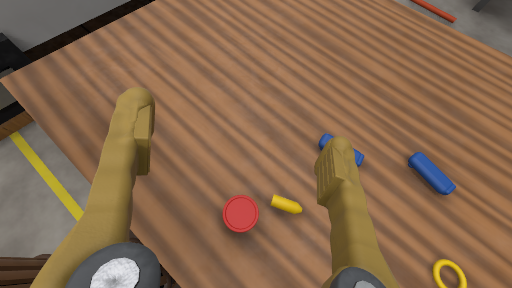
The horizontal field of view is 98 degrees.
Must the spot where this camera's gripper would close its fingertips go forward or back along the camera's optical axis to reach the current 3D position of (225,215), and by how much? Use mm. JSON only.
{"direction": "forward", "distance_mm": 302}

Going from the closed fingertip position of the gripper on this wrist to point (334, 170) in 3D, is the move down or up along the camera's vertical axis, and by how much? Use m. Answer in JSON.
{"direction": "down", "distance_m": 0.020}

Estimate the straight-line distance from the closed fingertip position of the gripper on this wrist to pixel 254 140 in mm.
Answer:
437

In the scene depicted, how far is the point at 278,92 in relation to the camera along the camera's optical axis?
2.127 feet

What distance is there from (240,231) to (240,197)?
0.07 meters

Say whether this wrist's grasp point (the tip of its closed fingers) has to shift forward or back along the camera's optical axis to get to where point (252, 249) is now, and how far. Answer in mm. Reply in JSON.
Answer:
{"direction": "forward", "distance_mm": 323}

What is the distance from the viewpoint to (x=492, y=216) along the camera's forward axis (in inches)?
20.49

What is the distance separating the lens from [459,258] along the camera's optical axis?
47.5cm

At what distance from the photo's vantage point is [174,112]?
59.6 cm

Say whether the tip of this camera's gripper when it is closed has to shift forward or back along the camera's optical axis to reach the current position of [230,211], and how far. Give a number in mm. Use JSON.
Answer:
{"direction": "forward", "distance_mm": 307}

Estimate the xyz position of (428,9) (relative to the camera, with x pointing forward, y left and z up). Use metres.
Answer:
(2.336, -1.814, 1.414)

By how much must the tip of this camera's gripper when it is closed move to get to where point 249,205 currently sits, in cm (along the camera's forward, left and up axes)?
(31.4, 0.6, -13.1)

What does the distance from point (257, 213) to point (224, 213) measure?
0.07 meters

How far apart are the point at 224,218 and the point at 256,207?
0.218ft

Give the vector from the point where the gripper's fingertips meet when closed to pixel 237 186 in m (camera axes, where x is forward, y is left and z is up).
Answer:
(0.380, 0.036, -0.105)

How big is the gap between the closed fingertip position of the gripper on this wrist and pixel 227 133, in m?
0.45

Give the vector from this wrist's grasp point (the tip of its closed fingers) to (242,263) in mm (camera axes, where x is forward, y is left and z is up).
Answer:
(310, 20, -246)

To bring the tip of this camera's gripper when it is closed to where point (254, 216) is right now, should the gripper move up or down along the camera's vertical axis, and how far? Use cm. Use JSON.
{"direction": "down", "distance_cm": 15.0}

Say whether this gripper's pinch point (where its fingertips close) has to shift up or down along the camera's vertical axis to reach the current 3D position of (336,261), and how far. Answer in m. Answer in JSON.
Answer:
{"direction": "down", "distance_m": 0.051}

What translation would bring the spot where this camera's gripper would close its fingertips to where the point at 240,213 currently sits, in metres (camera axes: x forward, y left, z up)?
(0.306, 0.023, -0.145)
